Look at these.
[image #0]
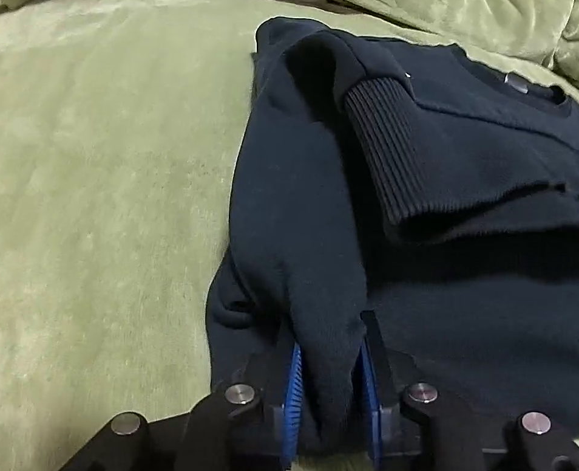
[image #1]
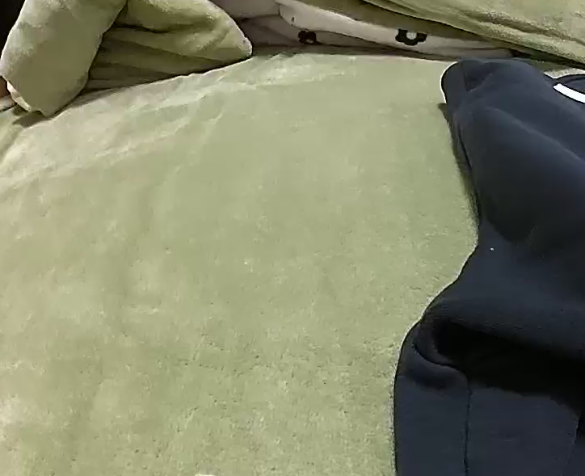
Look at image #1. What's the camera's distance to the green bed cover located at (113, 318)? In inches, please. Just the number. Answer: 7.1
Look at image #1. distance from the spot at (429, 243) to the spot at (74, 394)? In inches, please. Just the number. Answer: 5.5
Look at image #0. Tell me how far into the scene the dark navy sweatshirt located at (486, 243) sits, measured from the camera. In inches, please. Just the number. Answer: 6.2
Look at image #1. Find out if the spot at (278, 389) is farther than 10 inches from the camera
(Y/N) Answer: N.
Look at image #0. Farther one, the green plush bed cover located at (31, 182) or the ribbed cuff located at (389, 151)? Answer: green plush bed cover
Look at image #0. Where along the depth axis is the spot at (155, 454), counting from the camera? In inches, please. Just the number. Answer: 2.6
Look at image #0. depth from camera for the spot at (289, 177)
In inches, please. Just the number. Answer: 5.9
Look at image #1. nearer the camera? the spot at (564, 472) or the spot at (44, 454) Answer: spot at (564, 472)
